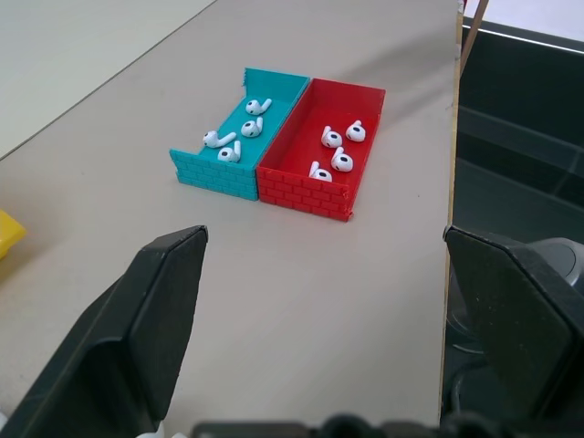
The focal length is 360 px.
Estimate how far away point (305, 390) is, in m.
0.19
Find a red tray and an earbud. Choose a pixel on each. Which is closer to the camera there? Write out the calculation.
Red tray: pixel (333, 104), depth ~ 35.4 cm
Earbud: pixel (212, 140), depth ~ 31.1 cm
Depths: 31.1 < 35.4
Answer: earbud
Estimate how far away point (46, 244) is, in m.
0.25
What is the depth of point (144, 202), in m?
0.28
